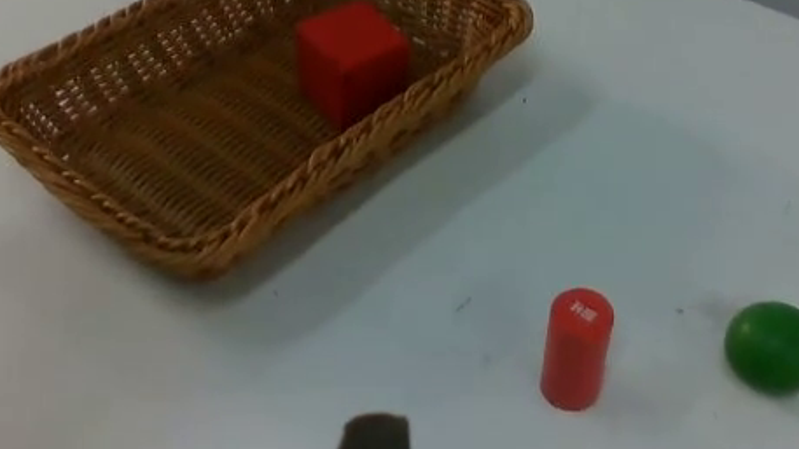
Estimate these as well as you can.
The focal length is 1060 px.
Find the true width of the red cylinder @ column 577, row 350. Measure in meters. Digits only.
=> 0.029
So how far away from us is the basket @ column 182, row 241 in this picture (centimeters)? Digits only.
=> 50.8
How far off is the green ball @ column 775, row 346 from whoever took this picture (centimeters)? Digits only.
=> 49.1
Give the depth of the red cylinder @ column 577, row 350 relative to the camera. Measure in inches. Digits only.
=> 18.6
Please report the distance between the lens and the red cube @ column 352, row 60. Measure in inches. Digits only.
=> 23.5
